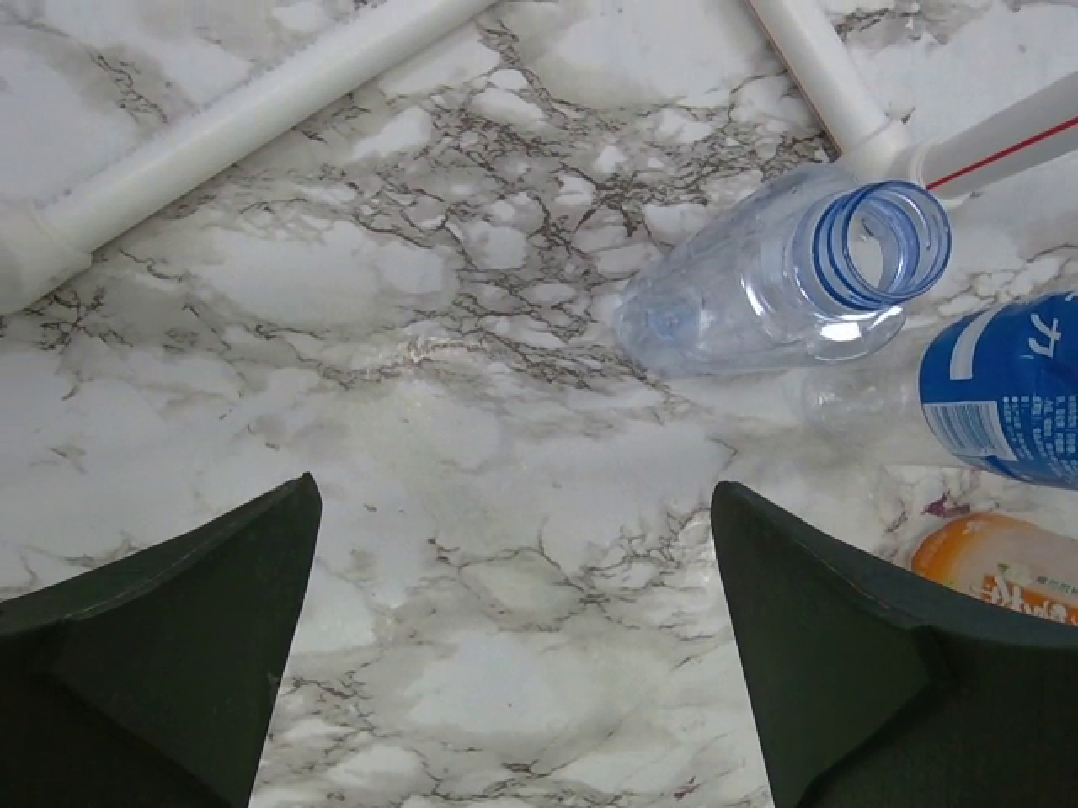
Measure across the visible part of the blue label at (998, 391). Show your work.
Actual size ≈ 5.6 cm
Edge pixels: (998, 307), (998, 472)
Apparent size = 472 - 307 = 165 px
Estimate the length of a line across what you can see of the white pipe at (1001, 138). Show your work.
Actual size ≈ 2.4 cm
Edge pixels: (992, 118), (1018, 173)
Apparent size = √((1018 - 992)² + (173 - 118)²) = 61 px
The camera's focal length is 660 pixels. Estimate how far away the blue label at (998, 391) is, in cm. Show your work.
Distance = focal length · actual size / apparent size = 660 · 5.6 / 165 = 22.4 cm
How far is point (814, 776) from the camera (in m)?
0.10
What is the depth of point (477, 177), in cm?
31.8
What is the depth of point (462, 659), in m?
0.32
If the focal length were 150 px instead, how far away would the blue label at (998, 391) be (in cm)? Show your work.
Distance = focal length · actual size / apparent size = 150 · 5.6 / 165 = 5.1 cm
